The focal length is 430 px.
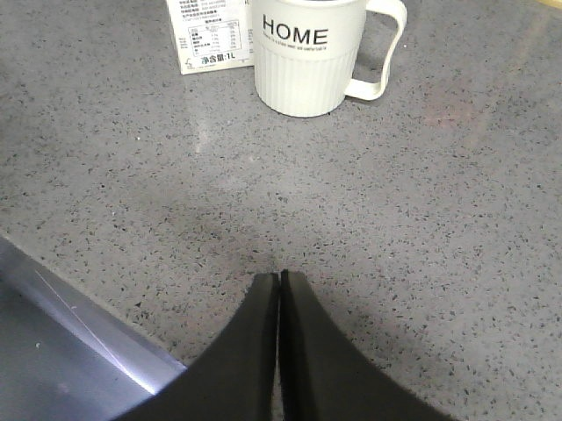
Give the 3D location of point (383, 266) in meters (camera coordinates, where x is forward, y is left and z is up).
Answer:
(0.261, -0.063, -0.040)

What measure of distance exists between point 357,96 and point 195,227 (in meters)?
0.168

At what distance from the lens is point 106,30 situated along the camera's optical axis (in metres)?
0.392

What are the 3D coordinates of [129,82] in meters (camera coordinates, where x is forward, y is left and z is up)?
(0.354, 0.121, 0.096)

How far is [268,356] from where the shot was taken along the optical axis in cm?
7.9

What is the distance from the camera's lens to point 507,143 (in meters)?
0.331

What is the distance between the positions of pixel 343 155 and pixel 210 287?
13.8 cm

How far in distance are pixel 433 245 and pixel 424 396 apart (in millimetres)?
92

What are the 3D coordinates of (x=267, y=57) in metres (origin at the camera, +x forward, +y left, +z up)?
(0.308, 0.008, 0.101)

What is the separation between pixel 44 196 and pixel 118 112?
3.40 inches

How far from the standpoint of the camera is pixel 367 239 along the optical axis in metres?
0.273

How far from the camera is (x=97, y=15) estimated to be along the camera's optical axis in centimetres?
40.2

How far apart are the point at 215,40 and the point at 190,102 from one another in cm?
5.2

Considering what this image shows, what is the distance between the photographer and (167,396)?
0.061 m

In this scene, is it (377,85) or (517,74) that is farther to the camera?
(517,74)

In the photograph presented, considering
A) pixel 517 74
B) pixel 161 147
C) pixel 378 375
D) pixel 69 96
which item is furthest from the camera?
pixel 517 74

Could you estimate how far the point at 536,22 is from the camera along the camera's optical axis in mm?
436

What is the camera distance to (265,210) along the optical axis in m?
0.282

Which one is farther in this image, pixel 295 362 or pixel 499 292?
pixel 499 292

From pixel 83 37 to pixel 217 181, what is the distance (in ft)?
0.672

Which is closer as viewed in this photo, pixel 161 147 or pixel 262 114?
pixel 161 147

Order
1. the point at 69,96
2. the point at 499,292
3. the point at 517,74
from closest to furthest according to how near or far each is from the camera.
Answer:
1. the point at 499,292
2. the point at 69,96
3. the point at 517,74

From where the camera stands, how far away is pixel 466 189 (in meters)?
0.300
